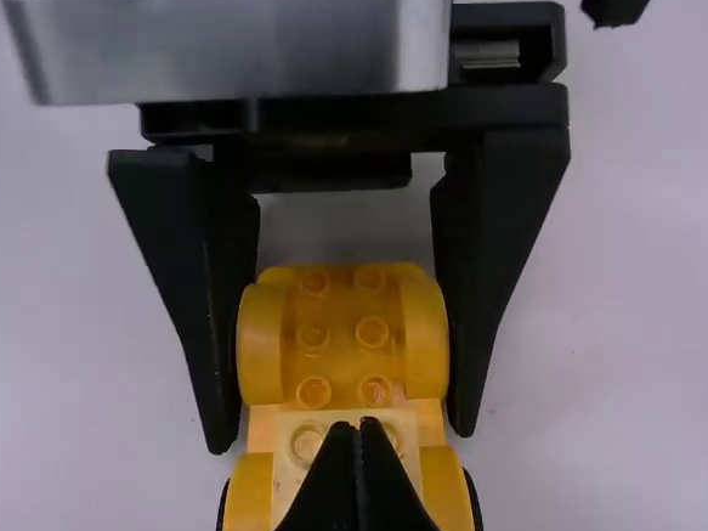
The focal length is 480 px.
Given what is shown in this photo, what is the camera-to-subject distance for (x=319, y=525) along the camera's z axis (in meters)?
0.057

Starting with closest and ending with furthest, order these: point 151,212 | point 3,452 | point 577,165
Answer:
point 151,212 < point 3,452 < point 577,165

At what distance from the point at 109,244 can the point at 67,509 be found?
8.4 centimetres

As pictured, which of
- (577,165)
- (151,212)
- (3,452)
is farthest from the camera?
(577,165)

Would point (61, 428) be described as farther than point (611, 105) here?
No

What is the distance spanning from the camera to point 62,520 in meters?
0.128

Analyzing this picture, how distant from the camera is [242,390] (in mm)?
121

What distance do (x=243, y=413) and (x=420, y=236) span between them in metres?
0.083

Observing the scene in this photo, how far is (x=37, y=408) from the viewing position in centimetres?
14.1

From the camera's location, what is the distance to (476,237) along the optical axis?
103 millimetres

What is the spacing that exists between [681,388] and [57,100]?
0.170 meters

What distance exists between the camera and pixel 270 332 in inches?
4.65

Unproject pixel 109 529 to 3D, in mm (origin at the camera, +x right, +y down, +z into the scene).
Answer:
(-66, 71, 126)

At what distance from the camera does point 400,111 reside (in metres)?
0.094

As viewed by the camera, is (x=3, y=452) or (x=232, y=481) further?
(x=3, y=452)

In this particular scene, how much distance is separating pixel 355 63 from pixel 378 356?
8.0cm

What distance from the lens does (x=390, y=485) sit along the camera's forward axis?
66 millimetres

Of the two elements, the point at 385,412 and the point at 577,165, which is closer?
the point at 385,412

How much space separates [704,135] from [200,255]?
0.650 ft

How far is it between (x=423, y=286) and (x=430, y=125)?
1.78 inches

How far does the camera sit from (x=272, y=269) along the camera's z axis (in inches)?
5.29

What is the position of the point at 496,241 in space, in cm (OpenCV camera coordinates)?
(3.1, -0.5, 10.3)

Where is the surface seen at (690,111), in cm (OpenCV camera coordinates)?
(13.8, -6.3, 19.4)
